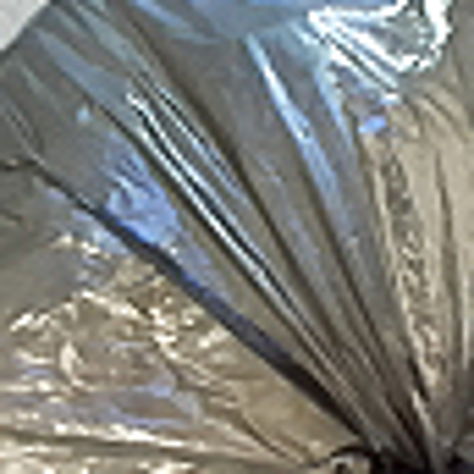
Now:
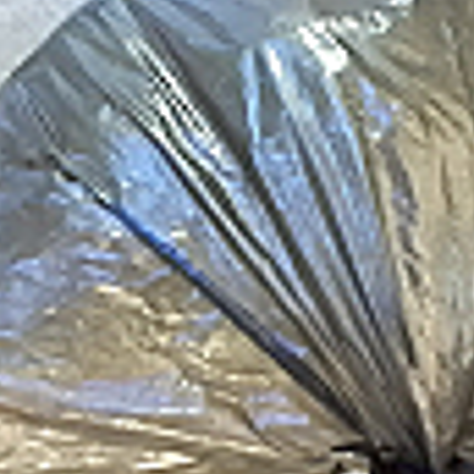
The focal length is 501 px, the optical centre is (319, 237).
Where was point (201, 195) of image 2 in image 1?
moved
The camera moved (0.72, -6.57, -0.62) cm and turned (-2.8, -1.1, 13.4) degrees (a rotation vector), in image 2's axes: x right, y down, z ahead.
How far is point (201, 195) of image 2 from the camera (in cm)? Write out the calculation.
In image 1: it moved, so can't triangulate
Estimated depth ≈ 13.3 cm
